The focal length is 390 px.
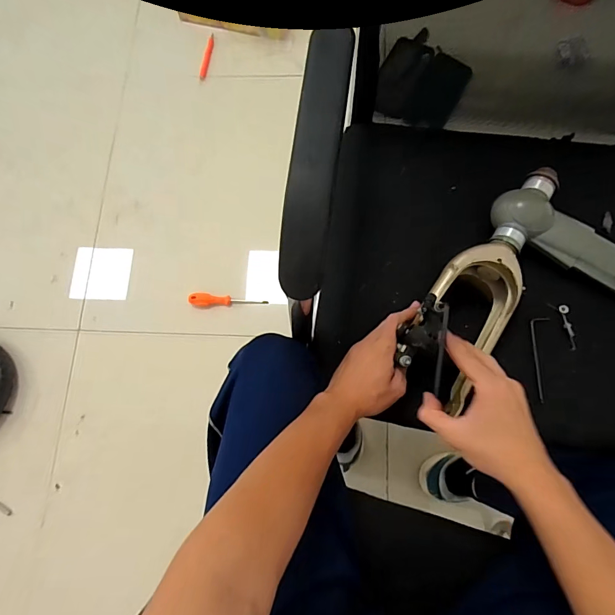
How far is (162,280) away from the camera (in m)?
1.104

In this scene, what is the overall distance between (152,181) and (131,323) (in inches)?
16.57

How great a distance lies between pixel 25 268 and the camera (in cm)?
108.0

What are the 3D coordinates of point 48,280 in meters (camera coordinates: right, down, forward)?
(-0.710, -0.073, 1.065)

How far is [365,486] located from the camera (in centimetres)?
88.3

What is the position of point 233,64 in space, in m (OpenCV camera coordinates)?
(-0.229, -0.753, 1.204)

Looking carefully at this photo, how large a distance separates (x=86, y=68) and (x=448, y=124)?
1.118m

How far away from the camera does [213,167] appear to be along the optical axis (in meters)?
1.160

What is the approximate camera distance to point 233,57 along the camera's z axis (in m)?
1.210

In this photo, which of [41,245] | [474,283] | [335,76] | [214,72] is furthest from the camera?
[214,72]

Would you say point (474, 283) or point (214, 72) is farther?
point (214, 72)

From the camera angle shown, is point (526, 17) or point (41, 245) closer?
point (41, 245)

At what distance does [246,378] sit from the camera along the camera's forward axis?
47.3 centimetres

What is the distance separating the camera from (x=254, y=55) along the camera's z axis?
47.28 inches

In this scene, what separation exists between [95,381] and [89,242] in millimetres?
392

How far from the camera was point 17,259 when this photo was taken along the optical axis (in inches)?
42.52

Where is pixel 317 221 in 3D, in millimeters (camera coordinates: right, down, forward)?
(9, -80, 361)

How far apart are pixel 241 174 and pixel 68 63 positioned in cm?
65.9

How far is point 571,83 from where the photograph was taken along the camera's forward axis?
1206mm

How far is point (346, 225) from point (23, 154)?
1111 millimetres

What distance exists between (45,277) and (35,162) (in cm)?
36.1

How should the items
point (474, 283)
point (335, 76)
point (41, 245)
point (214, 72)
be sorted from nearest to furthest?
point (335, 76)
point (474, 283)
point (41, 245)
point (214, 72)
